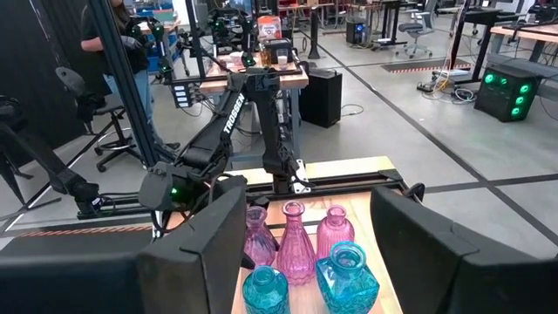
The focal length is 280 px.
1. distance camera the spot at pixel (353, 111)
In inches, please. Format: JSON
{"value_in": 136.2}
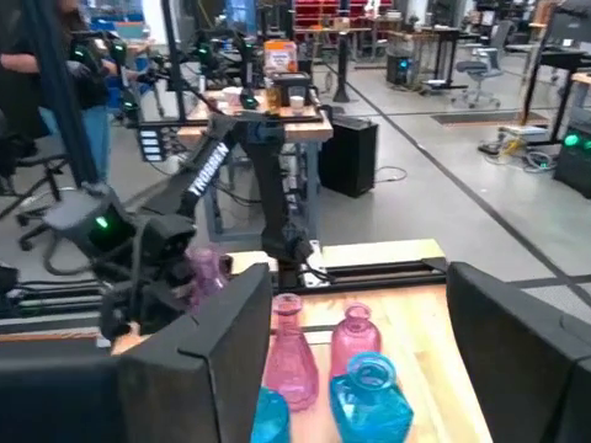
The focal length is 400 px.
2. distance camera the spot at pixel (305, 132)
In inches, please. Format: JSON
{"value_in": 76.9}
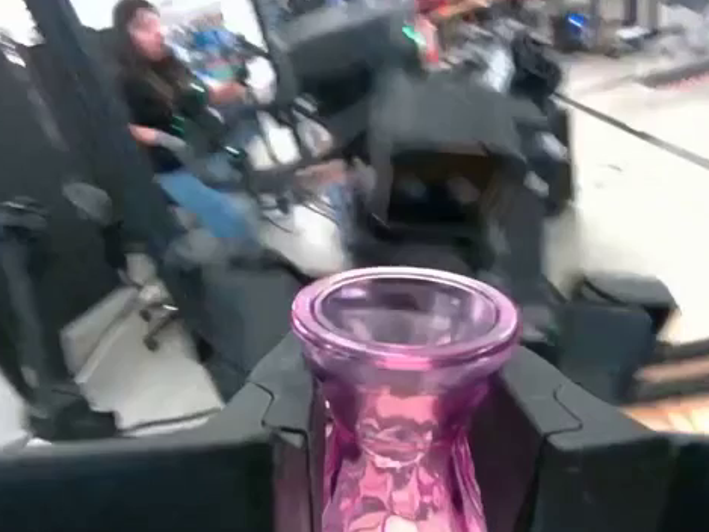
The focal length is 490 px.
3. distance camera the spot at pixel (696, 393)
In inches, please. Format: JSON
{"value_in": 22.3}
